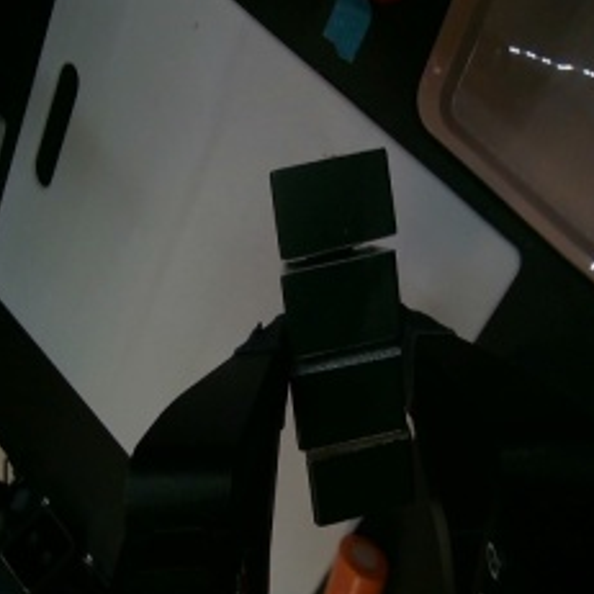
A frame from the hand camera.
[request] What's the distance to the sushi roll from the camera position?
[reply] That's 12.0 cm.
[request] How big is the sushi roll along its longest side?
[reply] It's about 3.4 cm long.
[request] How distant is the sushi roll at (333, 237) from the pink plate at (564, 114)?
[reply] Roughly 17.7 cm in a straight line.
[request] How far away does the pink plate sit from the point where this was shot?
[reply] It's 22.2 cm away.
